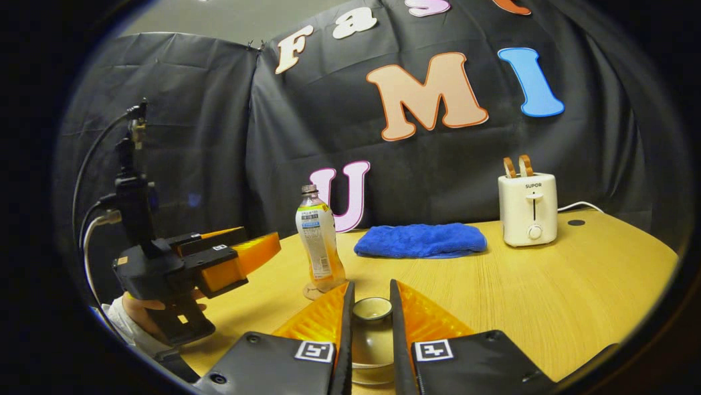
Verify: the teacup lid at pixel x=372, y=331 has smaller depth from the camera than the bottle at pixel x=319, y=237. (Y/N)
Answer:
Y
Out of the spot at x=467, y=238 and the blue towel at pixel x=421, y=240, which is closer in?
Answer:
The spot at x=467, y=238, it seems.
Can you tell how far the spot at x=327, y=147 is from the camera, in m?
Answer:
Approximately 0.886 metres.
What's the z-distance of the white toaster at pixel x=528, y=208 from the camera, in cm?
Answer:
Estimated at 32.4 centimetres.
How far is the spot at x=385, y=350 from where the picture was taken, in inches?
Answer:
3.4 inches.
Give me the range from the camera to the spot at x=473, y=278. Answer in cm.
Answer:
It's roughly 29.8 centimetres from the lens.
